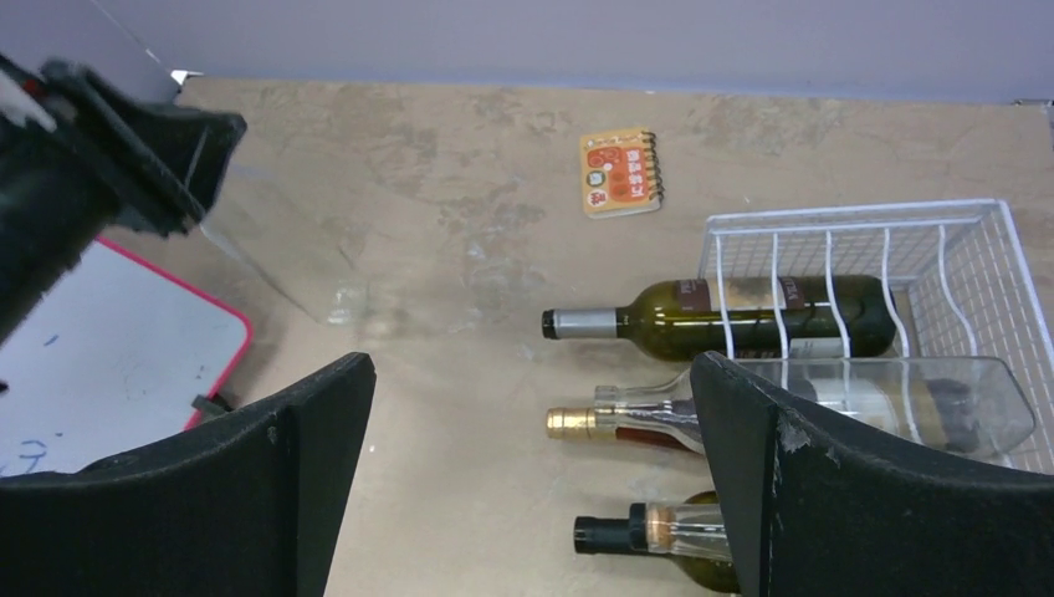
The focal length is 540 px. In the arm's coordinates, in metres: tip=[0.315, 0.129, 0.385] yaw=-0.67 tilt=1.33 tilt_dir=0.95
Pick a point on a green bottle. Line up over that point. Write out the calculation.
Green bottle: pixel (714, 317)
Going straight down, the gripper lands at: (611, 495)
Gap right in the image ≈ 0.097 m
Gap up in the image ≈ 0.132 m
Image right, in the arm's axes = (cos(yaw), sin(yaw)) = (cos(-0.67), sin(-0.67)) = (0.784, -0.621)
Image up, in the arm's axes = (-sin(yaw), cos(yaw)) = (0.621, 0.784)
Move = gap right × image right + gap up × image up = 0.097 × (0.784, -0.621) + 0.132 × (0.621, 0.784) = (0.158, 0.043) m
Target = tip + move = (0.315, 0.129) + (0.158, 0.043) = (0.473, 0.172) m
Distance to move = √(0.158² + 0.043²) = 0.164 m
Lined up before moving (within 0.02 m)? 0.164 ≥ 0.02, so no
